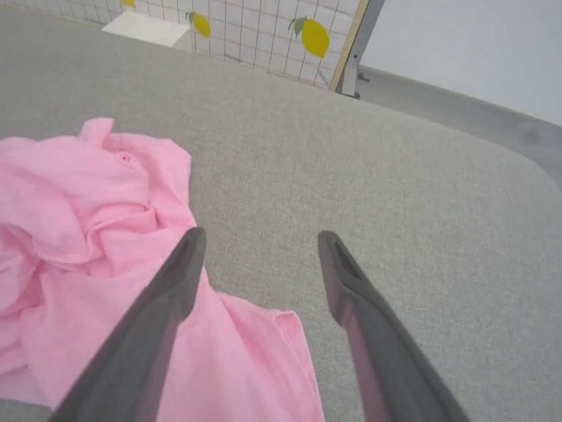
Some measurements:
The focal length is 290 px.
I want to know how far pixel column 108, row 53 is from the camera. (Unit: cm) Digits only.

35.9

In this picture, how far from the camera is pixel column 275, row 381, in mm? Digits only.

198

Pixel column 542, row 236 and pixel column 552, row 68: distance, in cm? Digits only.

90.3

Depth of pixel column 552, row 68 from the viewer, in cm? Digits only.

90.9

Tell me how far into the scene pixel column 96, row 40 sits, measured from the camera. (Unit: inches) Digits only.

14.6

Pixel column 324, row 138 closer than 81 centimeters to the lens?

yes

